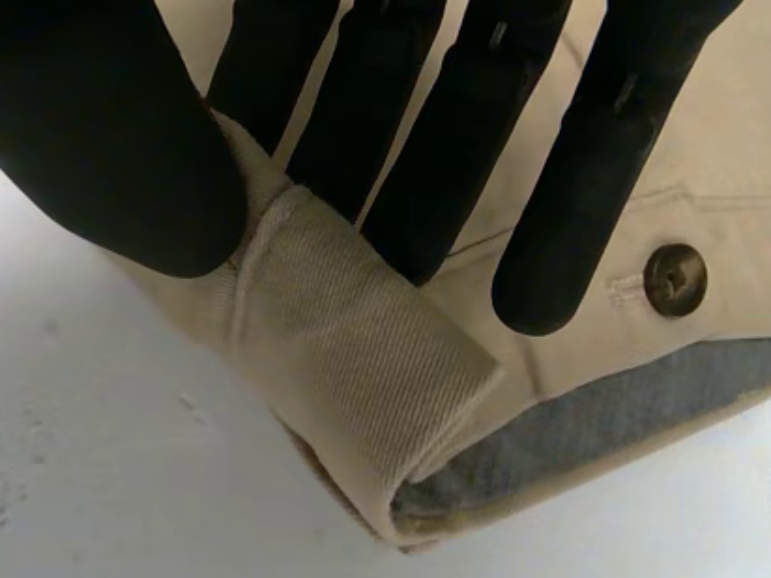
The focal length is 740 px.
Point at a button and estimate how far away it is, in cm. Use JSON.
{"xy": [674, 275], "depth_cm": 19.5}
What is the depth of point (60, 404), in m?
0.150
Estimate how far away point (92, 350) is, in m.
0.153
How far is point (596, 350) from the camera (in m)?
0.185
